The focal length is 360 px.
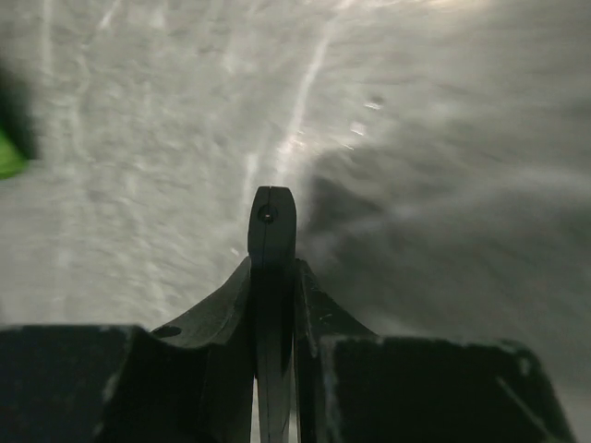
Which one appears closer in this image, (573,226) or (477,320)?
(573,226)

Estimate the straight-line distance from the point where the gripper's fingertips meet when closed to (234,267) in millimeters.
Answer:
37

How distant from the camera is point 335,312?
9.1 centimetres

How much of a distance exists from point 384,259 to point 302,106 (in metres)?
0.063

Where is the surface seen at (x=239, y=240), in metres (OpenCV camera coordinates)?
(-0.025, 0.008, 0.168)

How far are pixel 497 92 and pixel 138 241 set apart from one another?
191 mm

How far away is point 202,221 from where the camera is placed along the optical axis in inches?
6.89

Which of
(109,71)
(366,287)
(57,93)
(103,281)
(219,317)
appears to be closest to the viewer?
(219,317)

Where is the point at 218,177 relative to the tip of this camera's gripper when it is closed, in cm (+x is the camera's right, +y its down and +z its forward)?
(-2.7, -3.8, 0.9)

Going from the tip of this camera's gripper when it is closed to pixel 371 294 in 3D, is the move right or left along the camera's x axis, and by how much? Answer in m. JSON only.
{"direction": "right", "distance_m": 0.037}

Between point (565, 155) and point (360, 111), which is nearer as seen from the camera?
point (565, 155)

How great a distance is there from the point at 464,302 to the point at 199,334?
3.69 inches

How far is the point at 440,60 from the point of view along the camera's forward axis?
0.100 metres

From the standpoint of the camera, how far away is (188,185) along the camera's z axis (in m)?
0.170

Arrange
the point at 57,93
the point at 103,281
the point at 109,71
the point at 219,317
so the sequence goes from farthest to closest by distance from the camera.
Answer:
the point at 103,281 → the point at 57,93 → the point at 109,71 → the point at 219,317

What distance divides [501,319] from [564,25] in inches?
3.44

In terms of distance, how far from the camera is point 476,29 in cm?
9.3

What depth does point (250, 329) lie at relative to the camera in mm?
104

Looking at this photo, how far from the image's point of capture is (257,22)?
0.398 feet

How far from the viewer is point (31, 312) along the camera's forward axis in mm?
355

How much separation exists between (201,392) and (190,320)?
0.031 m

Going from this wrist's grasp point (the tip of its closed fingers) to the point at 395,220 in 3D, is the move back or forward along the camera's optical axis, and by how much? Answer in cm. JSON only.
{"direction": "back", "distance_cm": 2.4}

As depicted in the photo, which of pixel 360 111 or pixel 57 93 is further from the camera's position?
pixel 57 93

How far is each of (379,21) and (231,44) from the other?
5.5cm

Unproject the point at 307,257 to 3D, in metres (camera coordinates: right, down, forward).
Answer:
(0.006, 0.014, 0.151)

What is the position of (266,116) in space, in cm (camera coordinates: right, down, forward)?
(-1.0, -4.0, 13.4)

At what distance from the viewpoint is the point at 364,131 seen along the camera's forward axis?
0.118 m
